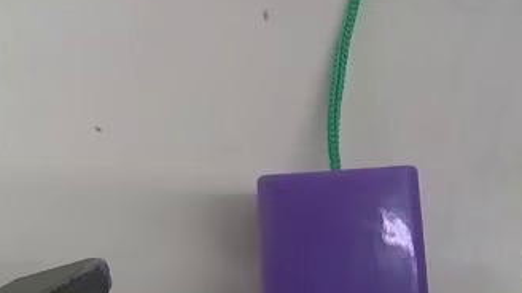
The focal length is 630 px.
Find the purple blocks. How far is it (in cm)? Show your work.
Pixel: (342, 253)
Endpoints: (261, 258), (423, 247)
Span in the image = sqrt((423 - 261)**2 + (258 - 247)**2) = 162 px
Actual span ~ 2.6 cm
Distance from the camera = focal length * actual span / span in the image = 630 * 2.6 / 162 = 10.1 cm
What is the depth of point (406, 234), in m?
0.101
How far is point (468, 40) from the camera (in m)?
0.134
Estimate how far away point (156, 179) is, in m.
0.128
